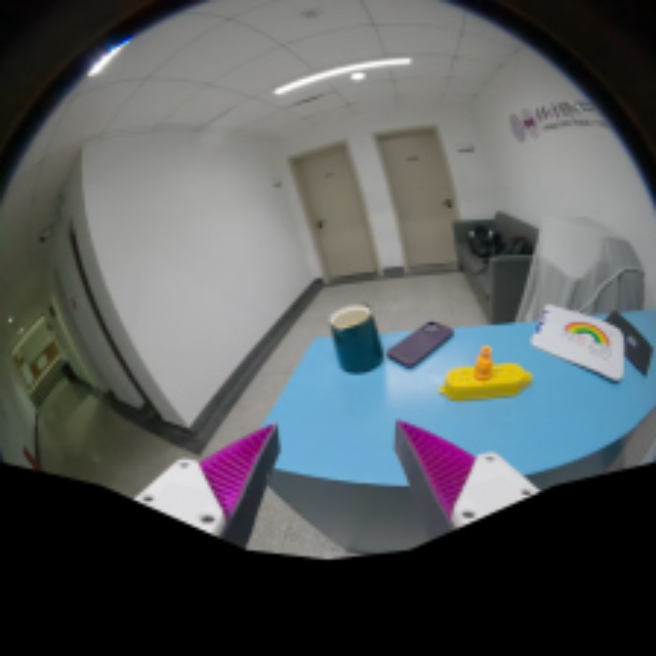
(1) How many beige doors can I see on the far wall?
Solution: There are two beige doors on the far wall.
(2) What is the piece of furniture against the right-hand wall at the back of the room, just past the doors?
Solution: A grey sofa
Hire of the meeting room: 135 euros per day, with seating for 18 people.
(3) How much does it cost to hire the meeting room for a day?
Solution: Hiring the meeting room costs 135 euros per day.
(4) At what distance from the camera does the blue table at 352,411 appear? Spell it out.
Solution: Forty-four centimetres.
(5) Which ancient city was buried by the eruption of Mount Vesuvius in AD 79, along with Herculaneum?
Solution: Pompeii
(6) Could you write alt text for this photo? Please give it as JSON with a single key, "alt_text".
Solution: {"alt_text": "Fisheye view of a white-walled room, with a gripper reaching toward a blue table that holds a dark teal cup, a phone, a yellow toy and a notebook with a rainbow on it."}
